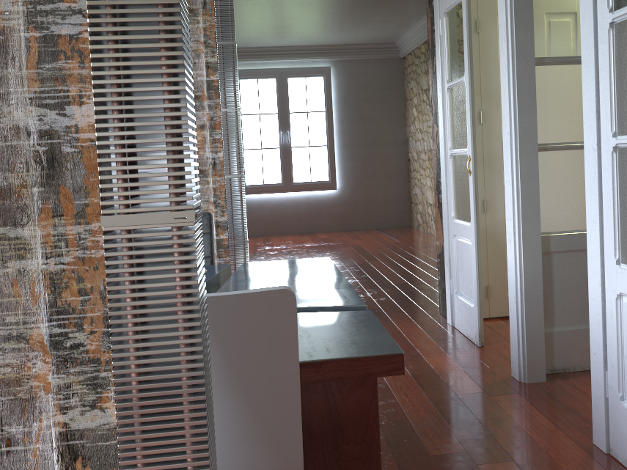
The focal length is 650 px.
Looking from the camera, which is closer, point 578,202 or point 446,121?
point 578,202

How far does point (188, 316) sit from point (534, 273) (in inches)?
105

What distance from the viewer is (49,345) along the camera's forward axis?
2.77ft

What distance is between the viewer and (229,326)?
1.22m

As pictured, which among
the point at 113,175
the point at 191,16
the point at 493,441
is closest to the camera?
the point at 113,175

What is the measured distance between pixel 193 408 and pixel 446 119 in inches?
142

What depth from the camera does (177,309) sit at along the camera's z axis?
0.83 metres

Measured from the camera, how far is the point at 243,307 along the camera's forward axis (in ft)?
3.99

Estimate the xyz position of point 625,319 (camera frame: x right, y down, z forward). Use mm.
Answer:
(1101, 298, 2275)

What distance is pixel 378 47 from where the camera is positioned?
10301 mm

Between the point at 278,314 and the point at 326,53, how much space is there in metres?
9.56

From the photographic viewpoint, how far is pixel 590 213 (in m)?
2.41

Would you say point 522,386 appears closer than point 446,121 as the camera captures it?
Yes

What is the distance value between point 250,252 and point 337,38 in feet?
11.7

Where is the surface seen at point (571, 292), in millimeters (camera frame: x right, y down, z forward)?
(1331, 295, 3323)

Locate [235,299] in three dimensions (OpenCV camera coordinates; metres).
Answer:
(-0.14, 0.12, 1.21)

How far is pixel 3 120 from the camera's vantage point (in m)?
0.81

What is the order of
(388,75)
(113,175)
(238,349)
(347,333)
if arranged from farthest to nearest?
(388,75)
(347,333)
(238,349)
(113,175)

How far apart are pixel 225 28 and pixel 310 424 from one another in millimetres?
2539

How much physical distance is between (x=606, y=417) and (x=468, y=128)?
73.7 inches

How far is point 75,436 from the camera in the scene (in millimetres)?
859

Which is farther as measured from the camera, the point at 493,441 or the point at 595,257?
the point at 493,441

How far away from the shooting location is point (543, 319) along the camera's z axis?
3.21 meters
